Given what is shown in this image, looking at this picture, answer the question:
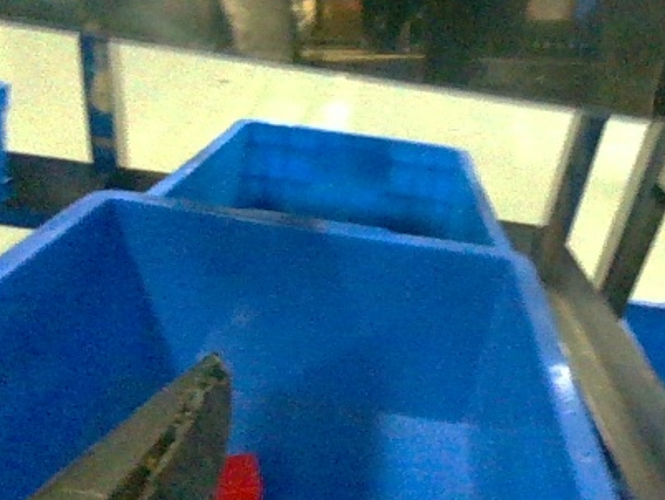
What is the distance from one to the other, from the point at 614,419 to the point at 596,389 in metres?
0.056

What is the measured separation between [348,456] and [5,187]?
0.718 m

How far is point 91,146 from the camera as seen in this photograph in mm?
956

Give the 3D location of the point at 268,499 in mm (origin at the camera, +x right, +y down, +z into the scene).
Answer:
(-45, 183, 502)

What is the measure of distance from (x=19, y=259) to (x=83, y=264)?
79 millimetres

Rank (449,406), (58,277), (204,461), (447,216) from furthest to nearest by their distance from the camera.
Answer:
(447,216)
(449,406)
(58,277)
(204,461)

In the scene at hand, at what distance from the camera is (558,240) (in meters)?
0.915

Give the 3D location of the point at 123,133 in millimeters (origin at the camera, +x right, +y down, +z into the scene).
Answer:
(-288, -164, 971)

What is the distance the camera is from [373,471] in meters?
0.534

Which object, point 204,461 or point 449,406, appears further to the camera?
point 449,406

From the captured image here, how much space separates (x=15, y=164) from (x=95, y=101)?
18.7 centimetres

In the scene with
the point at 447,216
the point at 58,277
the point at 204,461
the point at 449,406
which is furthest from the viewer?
the point at 447,216

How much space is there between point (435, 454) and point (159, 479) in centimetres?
50.5

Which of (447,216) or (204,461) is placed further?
(447,216)

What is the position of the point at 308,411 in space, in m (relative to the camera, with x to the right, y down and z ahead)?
(-0.019, 0.141, 0.590)

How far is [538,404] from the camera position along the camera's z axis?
38.5 cm

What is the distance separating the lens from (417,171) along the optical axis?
3.083ft

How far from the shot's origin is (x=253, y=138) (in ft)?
3.093

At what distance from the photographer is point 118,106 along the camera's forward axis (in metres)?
0.942

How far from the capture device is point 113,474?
7.6cm

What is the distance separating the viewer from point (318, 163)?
95.1 cm
